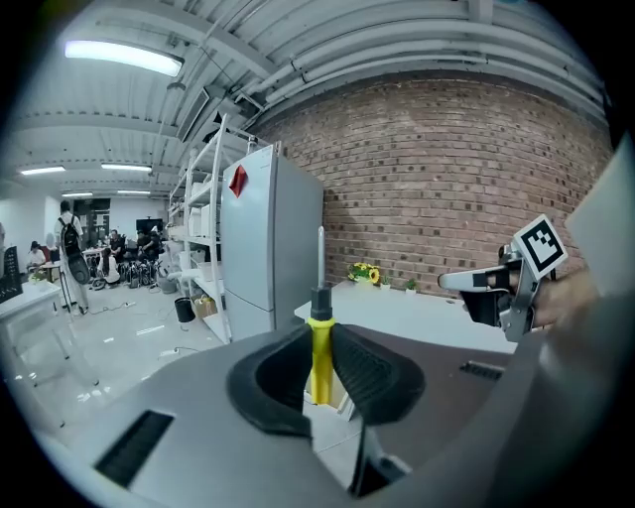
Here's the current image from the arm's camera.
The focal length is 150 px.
Q: Pixel (362, 269) — depth? Say it as you would aloud.
A: ninety-five centimetres
Q: Out of pixel (293, 123) and pixel (274, 302), which is closer in?
A: pixel (274, 302)
Q: Where along the depth axis is pixel (434, 236), counting from the camera? Say it as you would aloud.
A: seventy-nine centimetres
Q: Can you tell how far pixel (286, 125) is from the camera? Say it as you would aloud.
A: one hundred thirty-one centimetres
Q: How much further away from here is pixel (227, 334) than pixel (293, 269)? Say it as you would aloud.
A: fourteen centimetres
Q: Measure the straight-line distance from pixel (274, 302) to pixel (362, 269). Say it as you would aloud.
A: fifty-eight centimetres
